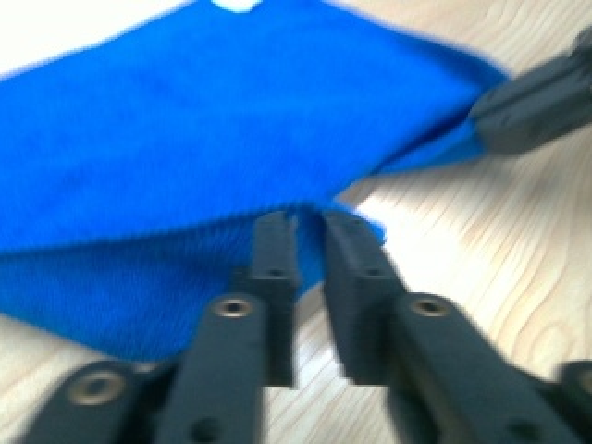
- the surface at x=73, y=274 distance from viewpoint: 5.0 in
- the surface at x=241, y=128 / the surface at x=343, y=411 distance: 5.4 in
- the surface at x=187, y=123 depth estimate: 8.1 in
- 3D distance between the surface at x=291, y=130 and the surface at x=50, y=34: 7.7 in
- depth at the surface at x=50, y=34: 10.3 in
